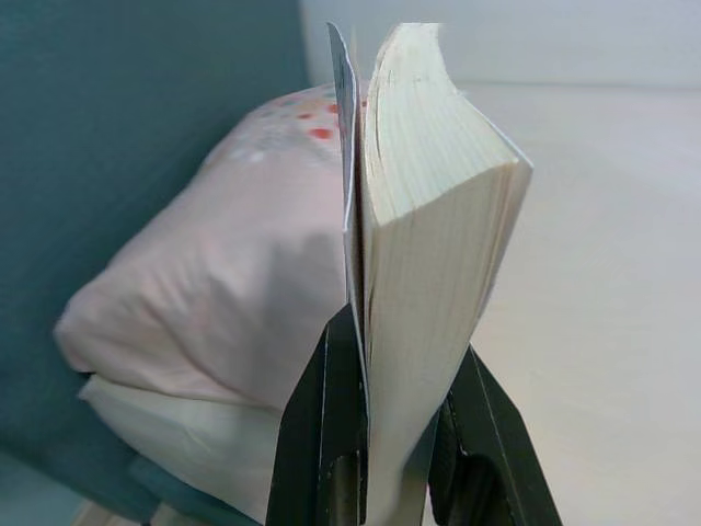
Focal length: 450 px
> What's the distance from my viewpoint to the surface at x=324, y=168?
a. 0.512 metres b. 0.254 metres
a
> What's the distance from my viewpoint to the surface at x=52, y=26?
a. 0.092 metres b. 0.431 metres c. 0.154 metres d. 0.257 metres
b
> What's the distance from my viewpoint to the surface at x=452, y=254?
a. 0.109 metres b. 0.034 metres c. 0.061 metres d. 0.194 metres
c
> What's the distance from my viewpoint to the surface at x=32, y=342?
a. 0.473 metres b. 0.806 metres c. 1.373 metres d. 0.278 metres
a
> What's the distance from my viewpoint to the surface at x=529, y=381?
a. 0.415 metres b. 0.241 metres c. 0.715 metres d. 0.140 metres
a
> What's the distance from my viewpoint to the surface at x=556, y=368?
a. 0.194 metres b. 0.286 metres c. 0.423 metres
c
